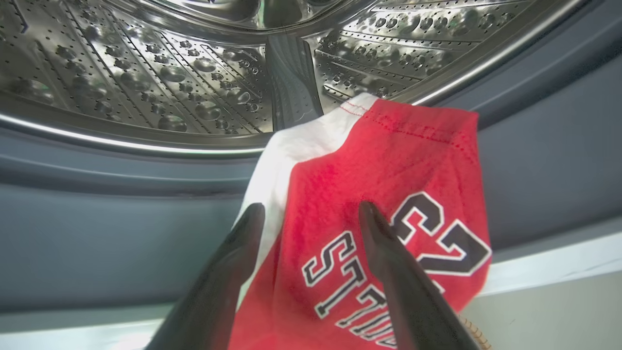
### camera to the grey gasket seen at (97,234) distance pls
Seen from the camera, the grey gasket seen at (97,234) lies at a depth of 114 mm.

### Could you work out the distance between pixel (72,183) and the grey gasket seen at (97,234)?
The Euclidean distance from pixel (72,183) to the grey gasket seen at (97,234) measures 33 mm.

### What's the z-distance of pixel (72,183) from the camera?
The camera is separated from pixel (72,183) by 120 mm.

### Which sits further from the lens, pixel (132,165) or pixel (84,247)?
Ranking pixel (84,247) and pixel (132,165) by depth, the farther comes out as pixel (132,165).

